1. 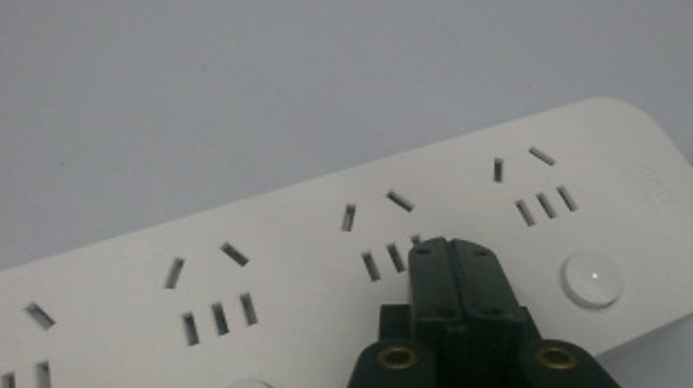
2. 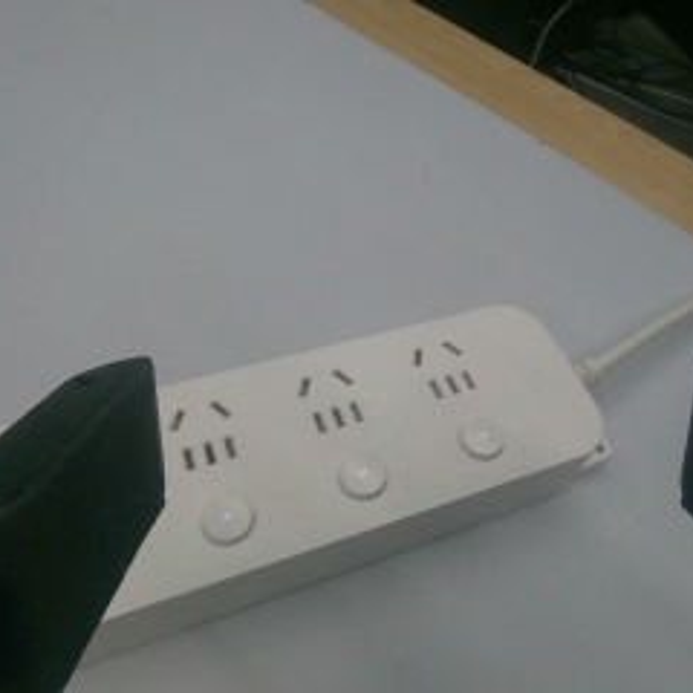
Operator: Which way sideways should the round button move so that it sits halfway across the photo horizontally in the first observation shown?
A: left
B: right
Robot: A
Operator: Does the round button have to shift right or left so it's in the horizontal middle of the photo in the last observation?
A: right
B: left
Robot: A
